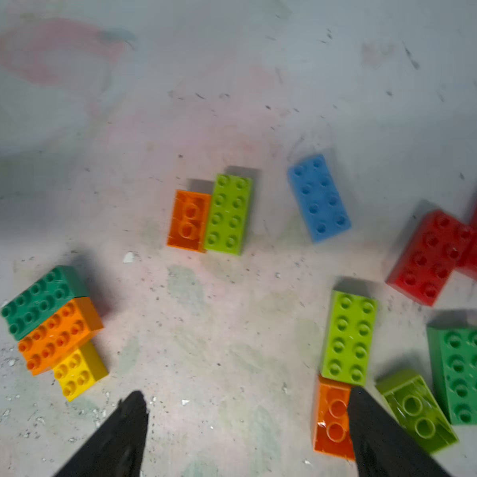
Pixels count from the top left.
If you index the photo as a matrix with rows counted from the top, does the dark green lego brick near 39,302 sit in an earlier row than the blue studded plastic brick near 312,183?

no

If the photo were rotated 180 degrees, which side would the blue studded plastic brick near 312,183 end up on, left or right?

left

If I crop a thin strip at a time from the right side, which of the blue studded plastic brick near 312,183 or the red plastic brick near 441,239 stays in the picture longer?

the blue studded plastic brick

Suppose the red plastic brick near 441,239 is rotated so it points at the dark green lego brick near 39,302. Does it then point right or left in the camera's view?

left

